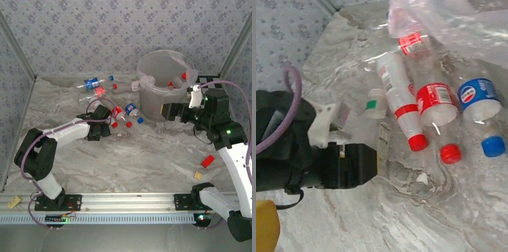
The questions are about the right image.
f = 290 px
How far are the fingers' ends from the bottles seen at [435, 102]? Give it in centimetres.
35.9
